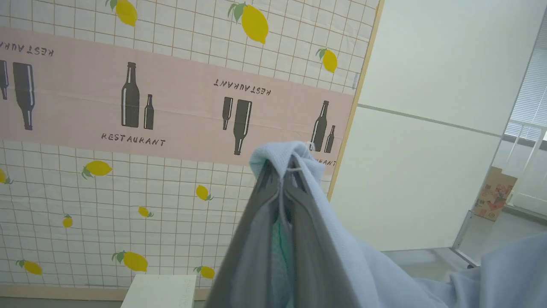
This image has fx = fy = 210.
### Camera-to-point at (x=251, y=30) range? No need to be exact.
Approx. 60 cm.

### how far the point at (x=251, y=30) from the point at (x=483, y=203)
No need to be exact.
Approx. 294 cm.

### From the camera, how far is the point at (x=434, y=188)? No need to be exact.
Approx. 120 cm.

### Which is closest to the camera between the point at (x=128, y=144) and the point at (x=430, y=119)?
The point at (x=128, y=144).

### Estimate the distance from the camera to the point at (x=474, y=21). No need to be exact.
Approx. 94 cm.

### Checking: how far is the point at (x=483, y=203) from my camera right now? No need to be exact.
Approx. 213 cm.

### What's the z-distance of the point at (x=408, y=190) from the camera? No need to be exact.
Approx. 115 cm.

